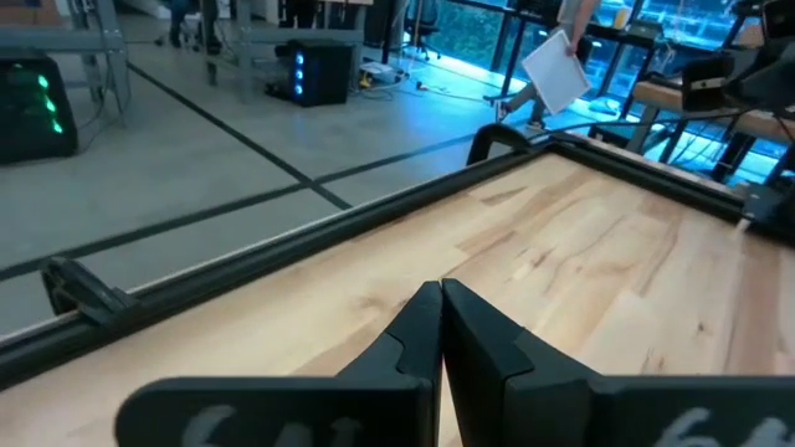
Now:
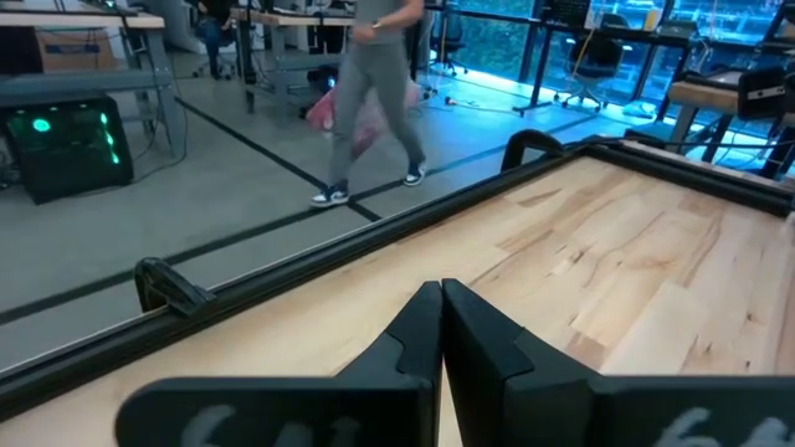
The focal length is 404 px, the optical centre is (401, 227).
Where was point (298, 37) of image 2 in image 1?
[268, 9]
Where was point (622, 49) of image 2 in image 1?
[592, 44]
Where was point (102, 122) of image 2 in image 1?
[41, 85]
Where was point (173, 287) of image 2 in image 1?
[85, 290]
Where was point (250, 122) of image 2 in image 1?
[211, 95]
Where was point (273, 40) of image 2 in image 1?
[238, 9]
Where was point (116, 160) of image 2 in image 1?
[57, 129]
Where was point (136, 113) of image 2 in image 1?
[82, 78]
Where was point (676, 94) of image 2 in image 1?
[640, 94]
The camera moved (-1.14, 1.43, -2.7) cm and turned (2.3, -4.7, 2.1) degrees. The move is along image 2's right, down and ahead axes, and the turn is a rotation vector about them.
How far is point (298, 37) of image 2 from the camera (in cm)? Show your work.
Same point in image 1: (268, 9)
Lens distortion: small
Without the rotation = (268, 9) rotated by (-2.3, 4.7, -2.1) degrees = (299, 38)
Disparity in x = 299 - 298 = 1 px, too small to triangulate
Depth by eye ≈ 353.1 cm
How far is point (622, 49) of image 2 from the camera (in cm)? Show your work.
Same point in image 1: (592, 44)
Lens distortion: small
Without the rotation = (592, 44) rotated by (-2.3, 4.7, -2.1) degrees = (623, 48)
Disparity in x = 623 - 622 = 1 px, too small to triangulate
Depth by eye ≈ 429.1 cm
